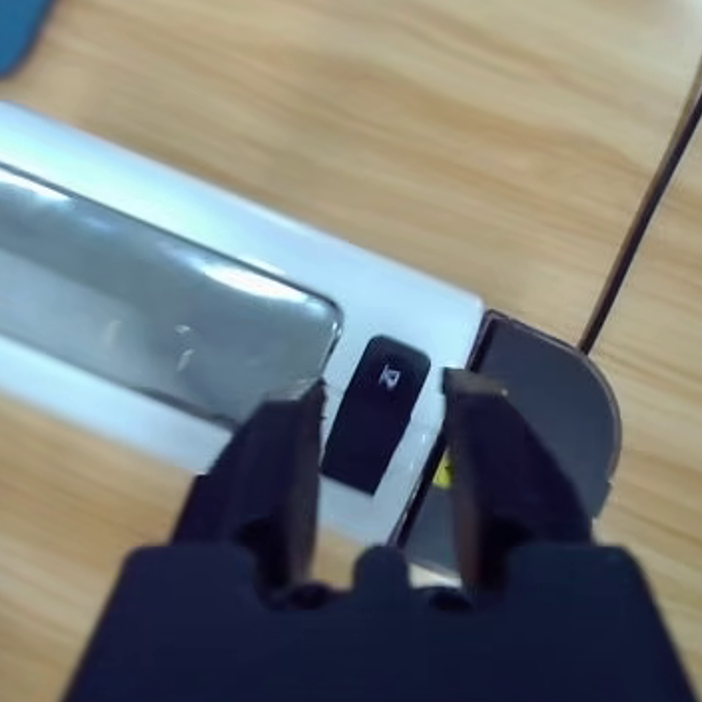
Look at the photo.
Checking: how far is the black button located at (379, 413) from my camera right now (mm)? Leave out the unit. 179
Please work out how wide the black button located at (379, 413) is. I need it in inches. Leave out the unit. 0.8
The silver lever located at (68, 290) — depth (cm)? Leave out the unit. 18.1
